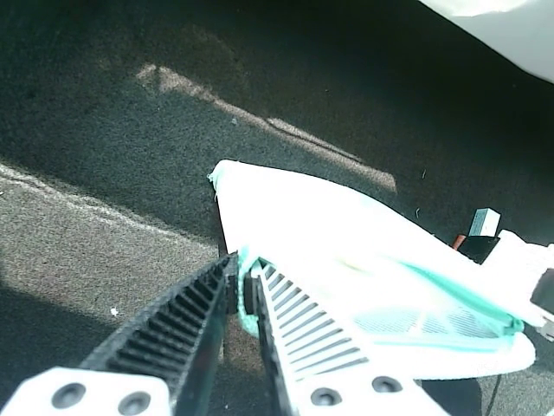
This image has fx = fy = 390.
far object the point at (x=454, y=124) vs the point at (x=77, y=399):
point at (x=454, y=124)
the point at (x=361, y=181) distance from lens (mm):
339
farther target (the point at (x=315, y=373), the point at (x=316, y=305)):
point at (x=316, y=305)
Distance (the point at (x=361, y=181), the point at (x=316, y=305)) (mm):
243
